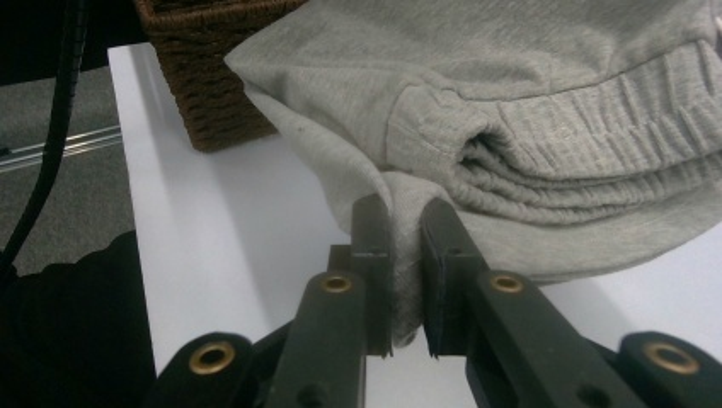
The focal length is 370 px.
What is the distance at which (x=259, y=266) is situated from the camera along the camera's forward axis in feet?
0.90

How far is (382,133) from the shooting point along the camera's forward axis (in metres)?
0.12

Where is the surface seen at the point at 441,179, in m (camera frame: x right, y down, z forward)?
(0.024, -0.007, 0.111)

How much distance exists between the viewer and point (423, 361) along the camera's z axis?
23.9 cm

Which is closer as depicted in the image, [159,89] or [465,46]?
[465,46]

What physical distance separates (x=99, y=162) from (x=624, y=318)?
4.505ft

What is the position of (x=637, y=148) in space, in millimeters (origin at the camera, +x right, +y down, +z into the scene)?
(94, -19, 125)

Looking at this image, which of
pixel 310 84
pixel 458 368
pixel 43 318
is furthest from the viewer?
pixel 43 318

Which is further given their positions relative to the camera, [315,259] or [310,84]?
[315,259]

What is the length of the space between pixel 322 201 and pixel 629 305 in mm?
247

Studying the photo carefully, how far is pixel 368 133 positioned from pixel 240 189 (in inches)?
8.58

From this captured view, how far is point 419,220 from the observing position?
0.314 ft

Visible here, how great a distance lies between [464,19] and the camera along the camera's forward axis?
0.494 feet

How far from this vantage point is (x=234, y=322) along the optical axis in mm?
247

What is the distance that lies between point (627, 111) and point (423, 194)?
9.5cm

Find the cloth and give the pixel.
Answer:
[511,109]

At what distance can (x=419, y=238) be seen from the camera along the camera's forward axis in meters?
0.09

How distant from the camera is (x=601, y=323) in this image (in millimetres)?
262
